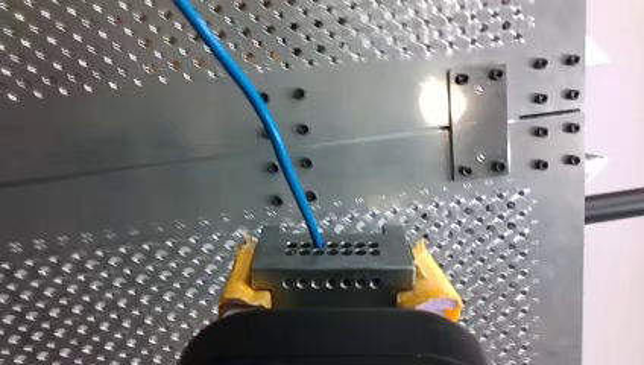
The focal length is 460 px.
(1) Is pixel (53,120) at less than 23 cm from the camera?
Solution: no
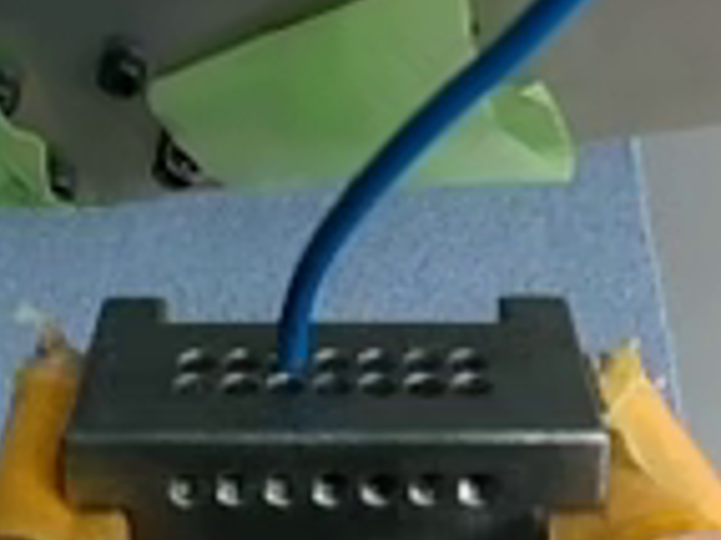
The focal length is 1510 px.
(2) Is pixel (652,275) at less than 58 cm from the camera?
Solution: yes
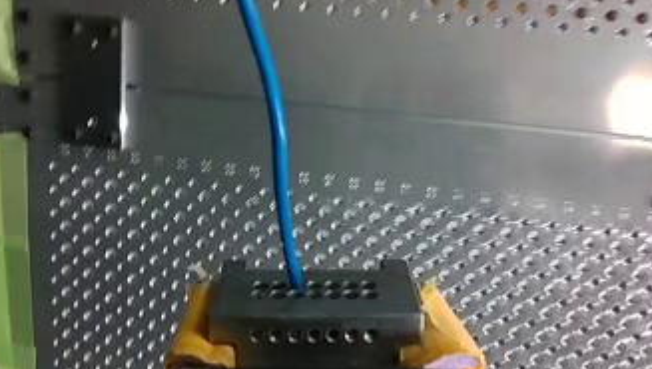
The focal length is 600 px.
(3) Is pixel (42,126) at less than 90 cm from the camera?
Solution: yes
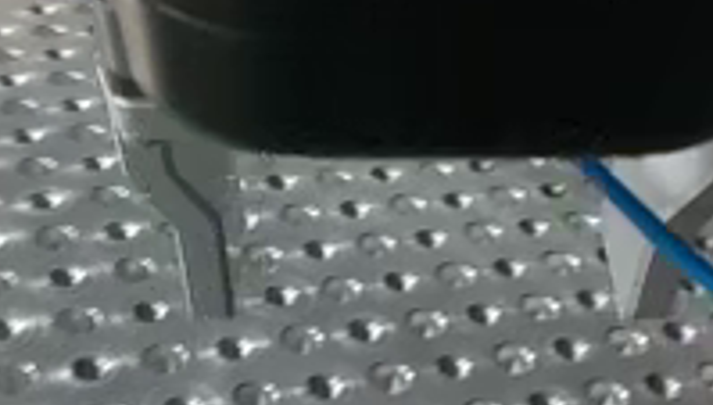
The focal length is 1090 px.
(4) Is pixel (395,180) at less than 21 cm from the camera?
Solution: no
